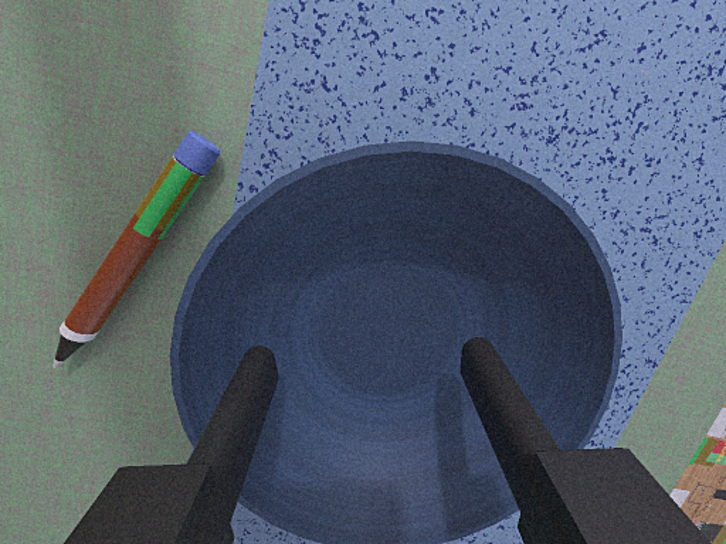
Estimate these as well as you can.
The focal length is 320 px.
Euclidean pixel column 457, row 225–the bowl at column 390, row 332:
0.061 meters
camera proximity the marker at column 136, row 242 vs pixel column 383, row 359:
the marker at column 136, row 242
measured depth of pixel column 98, row 286:
0.136 meters
the bowl at column 390, row 332 depth from viewpoint:
0.159 meters
pixel column 457, row 225 observed depth:
0.136 meters
